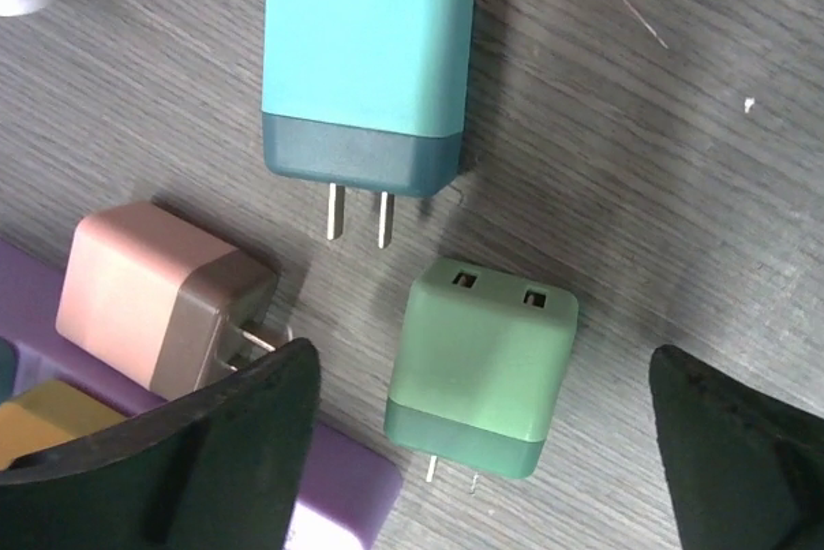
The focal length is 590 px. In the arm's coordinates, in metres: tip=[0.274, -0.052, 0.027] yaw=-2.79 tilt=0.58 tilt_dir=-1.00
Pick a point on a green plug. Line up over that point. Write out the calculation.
Green plug: pixel (490, 322)
Where the gripper would land: (482, 357)
Offset right in the image ≈ 0.003 m
Offset up in the image ≈ 0.014 m
Image right, in the arm's axes = (cos(yaw), sin(yaw)) = (cos(-2.79), sin(-2.79)) = (-0.939, -0.344)
Image up, in the arm's axes = (-sin(yaw), cos(yaw)) = (0.344, -0.939)
Move = offset right · image right + offset up · image up = 0.003 · (-0.939, -0.344) + 0.014 · (0.344, -0.939) = (0.002, -0.014) m
Goal = tip + move = (0.274, -0.052) + (0.002, -0.014) = (0.276, -0.066) m
Length of the move = √(0.002² + (-0.014)²) = 0.014 m
Lined up before moving (within 0.02 m)? 0.014 < 0.02, so yes
